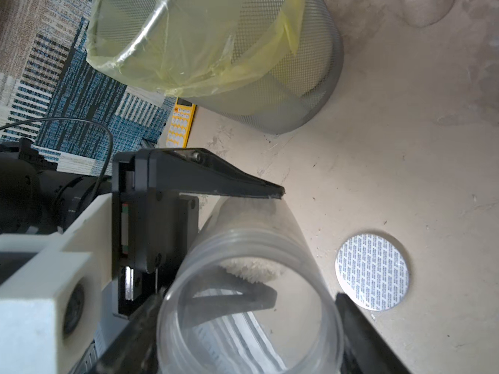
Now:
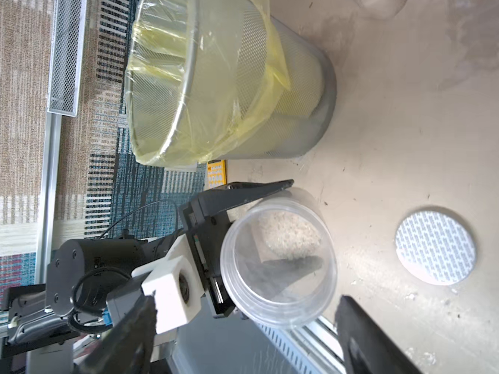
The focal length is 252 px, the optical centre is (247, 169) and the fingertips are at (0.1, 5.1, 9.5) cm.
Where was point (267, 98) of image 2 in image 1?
[267, 52]
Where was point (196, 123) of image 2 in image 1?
[174, 42]
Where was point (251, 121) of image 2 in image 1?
[240, 71]
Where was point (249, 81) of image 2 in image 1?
[254, 21]
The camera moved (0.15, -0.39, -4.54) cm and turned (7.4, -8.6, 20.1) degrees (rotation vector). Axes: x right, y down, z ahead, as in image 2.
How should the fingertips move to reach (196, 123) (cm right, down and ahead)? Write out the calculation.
Same point in image 1: (174, 42)
Lens distortion: small, but non-square pixels can throw off triangulation
Estimated depth ≈ 28.0 cm
Right of the camera ≈ -5.6 cm
Down from the camera ≈ -4.7 cm
From the fingertips = (right, down, depth) − fingertips = (-5.6, -4.7, 28.0) − (0.1, 5.1, 9.5) = (-5.7, -9.8, 18.5) cm
If I closed now, would that point be between the fingertips? no
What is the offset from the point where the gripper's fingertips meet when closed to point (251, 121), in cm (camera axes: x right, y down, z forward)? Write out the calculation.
Same point in image 1: (240, 71)
Lens distortion: small, but non-square pixels can throw off triangulation
Estimated depth ≈ 32.2 cm
Right of the camera ≈ 0.5 cm
Down from the camera ≈ -5.7 cm
From the fingertips = (right, down, depth) − fingertips = (0.5, -5.7, 32.2) − (0.1, 5.1, 9.5) = (0.4, -10.8, 22.7) cm
If I closed now, would that point be between the fingertips? no
